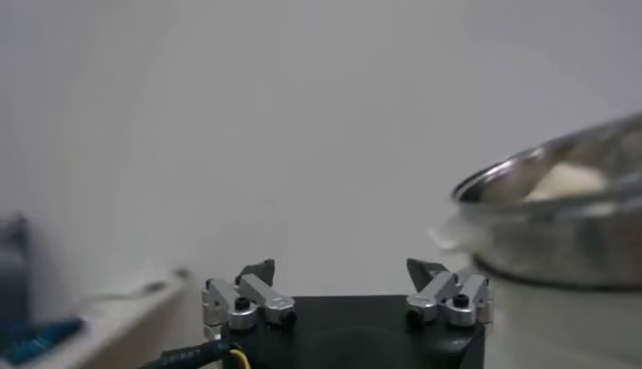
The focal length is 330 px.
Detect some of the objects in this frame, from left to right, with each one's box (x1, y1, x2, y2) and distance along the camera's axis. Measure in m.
dark blue object: [0, 318, 84, 365]; 0.436 m
dark blue object: [0, 214, 31, 325]; 0.677 m
white object: [19, 275, 186, 369]; 0.500 m
metal bowl: [452, 114, 642, 290]; 0.220 m
white object: [485, 280, 642, 369]; 0.288 m
white object: [525, 162, 608, 202]; 0.374 m

